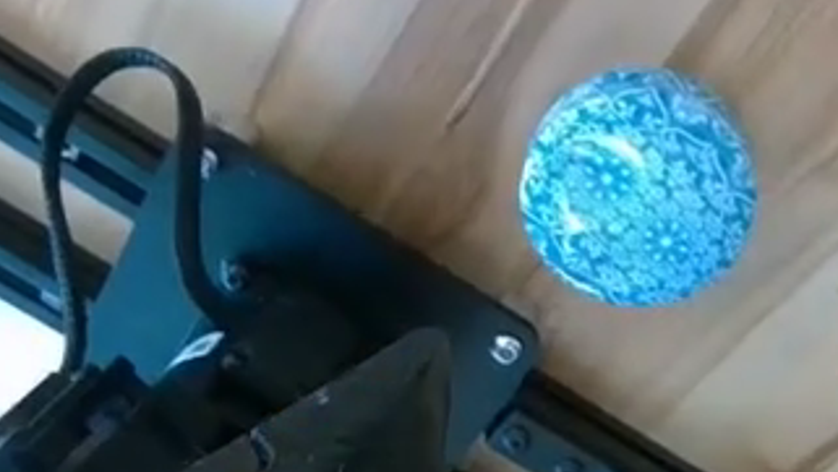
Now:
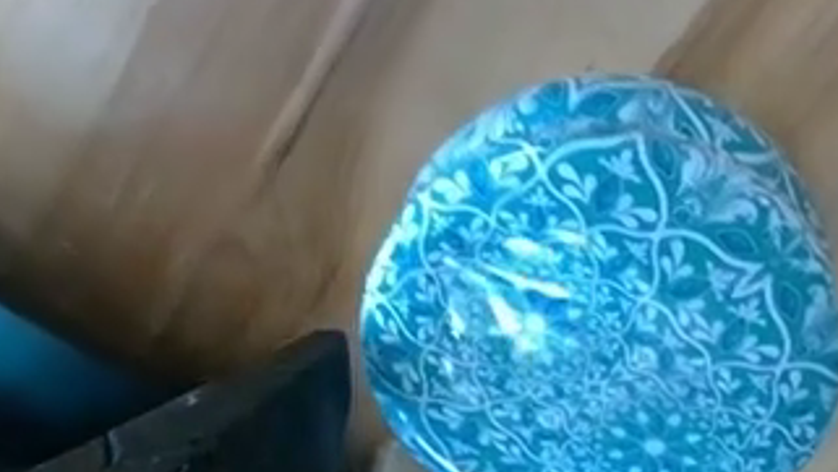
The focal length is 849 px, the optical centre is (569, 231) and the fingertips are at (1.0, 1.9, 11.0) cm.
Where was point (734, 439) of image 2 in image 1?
[704, 235]
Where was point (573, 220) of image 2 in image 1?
[625, 126]
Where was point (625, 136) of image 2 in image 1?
[646, 88]
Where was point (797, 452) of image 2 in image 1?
[734, 243]
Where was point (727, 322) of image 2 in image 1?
[697, 172]
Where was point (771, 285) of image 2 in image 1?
[716, 154]
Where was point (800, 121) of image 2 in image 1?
[739, 87]
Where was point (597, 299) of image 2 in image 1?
[637, 165]
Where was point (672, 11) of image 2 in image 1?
[672, 30]
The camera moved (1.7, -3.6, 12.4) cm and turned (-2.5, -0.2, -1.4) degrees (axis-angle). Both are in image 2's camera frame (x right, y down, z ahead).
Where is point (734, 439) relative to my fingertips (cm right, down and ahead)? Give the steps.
Same point in image 1: (704, 235)
Lens distortion: small
Without the rotation = (704, 235) rotated by (2.5, 0.2, 1.4) degrees = (707, 201)
Parallax in y = 201 − 439 = -238 px
Pixels from centre = 201 − 231 = -30 px
Depth = (focal length × move down − pixels from centre × move ahead) / parallax = (849 × (-3.6) − (-30) × 12.4) / (-238) = (-3056.4 − (-372)) / (-238) = -2684.4 / (-238) = 11.3 cm
Right of the camera = (x − centre x) × depth / focal length = (734 − 569) × 11.3 / 849 = 2.2 cm
Down from the camera = (y − centre y) × depth / focal length = (439 − 231) × 11.3 / 849 = 2.8 cm
Offset = (right, down, depth) − fingertips = (2.2, 2.8, 11.3) − (1.0, 1.9, 11.0) = (1.2, 0.9, 0.3) cm
Between the fingers? yes
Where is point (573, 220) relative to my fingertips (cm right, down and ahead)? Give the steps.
Same point in image 1: (625, 126)
Lens distortion: small
Without the rotation = (625, 126) rotated by (2.5, 0.2, 1.4) degrees = (631, 90)
Parallax in y = 90 − 220 = -130 px
Pixels from centre = 90 − 231 = -141 px
Depth = (focal length × move down − pixels from centre × move ahead) / parallax = (849 × (-3.6) − (-141) × 12.4) / (-130) = (-3056.4 − (-1748.4)) / (-130) = -1308 / (-130) = 10.1 cm
Right of the camera = (x − centre x) × depth / focal length = (573 − 569) × 10.1 / 849 = 0.0 cm
Down from the camera = (y − centre y) × depth / focal length = (220 − 231) × 10.1 / 849 = -0.1 cm
Offset = (right, down, depth) − fingertips = (0.0, -0.1, 10.1) − (1.0, 1.9, 11.0) = (-1.0, -2.0, -0.9) cm
Between the fingers? no
